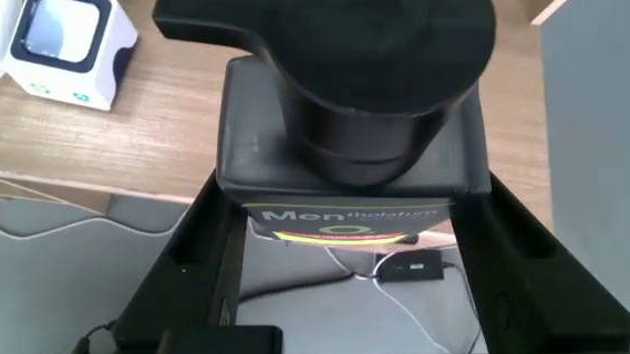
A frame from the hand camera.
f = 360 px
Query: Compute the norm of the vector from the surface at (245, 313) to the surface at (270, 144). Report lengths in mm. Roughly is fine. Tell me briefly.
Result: Approximately 1074 mm.
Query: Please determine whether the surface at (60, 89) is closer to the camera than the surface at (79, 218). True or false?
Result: True
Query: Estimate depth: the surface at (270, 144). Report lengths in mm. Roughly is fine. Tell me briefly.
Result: Somewhere near 89 mm.
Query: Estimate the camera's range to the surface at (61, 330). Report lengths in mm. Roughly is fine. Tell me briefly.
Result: About 964 mm from the camera.
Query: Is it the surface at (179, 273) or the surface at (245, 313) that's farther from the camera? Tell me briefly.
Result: The surface at (245, 313), I'd say.
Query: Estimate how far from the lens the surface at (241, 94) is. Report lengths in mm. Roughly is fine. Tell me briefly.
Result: 93 mm from the camera.
